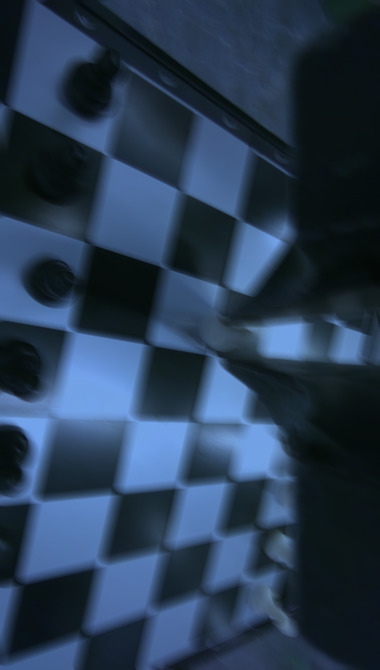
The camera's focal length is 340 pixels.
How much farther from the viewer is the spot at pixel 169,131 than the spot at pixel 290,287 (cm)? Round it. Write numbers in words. Five centimetres
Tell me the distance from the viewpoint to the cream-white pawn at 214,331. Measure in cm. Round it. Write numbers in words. Fifteen centimetres
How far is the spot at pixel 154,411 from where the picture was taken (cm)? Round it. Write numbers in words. Fourteen centimetres
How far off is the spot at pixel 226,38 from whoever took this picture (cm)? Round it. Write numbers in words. Sixteen centimetres
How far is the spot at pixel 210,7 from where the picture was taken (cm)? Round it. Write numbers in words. Fifteen centimetres
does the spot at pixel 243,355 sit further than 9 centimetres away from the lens Yes
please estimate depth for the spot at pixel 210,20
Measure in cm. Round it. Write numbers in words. Fifteen centimetres
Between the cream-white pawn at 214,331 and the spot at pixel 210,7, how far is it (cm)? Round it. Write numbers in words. Fourteen centimetres
